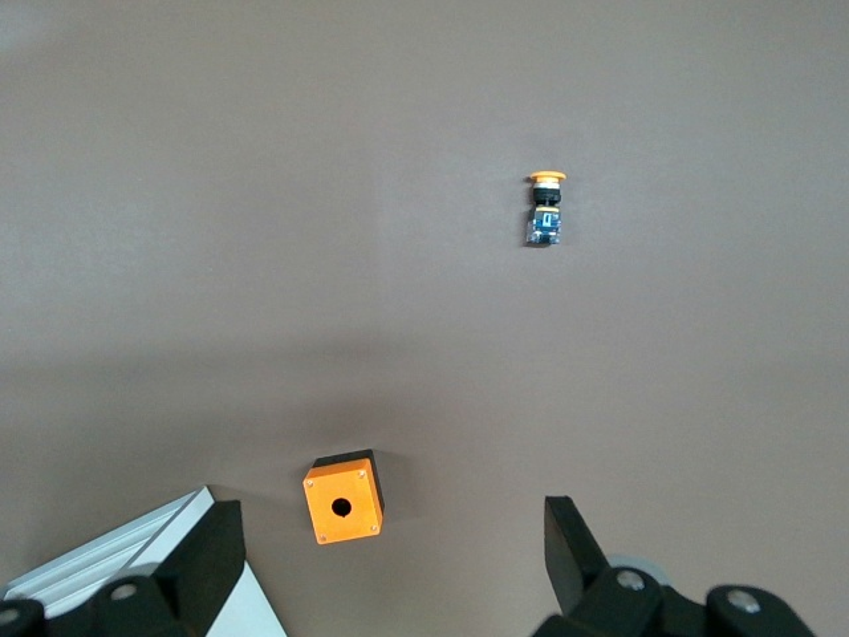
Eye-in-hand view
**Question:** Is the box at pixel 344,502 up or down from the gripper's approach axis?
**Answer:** down

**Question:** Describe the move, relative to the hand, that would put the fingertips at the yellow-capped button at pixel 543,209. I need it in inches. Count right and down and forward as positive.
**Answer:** [5.5, -5.3, 15.9]

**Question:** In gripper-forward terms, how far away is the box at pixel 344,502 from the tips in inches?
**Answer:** 15.4

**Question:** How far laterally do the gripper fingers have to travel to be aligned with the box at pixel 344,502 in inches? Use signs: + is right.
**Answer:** -3.1

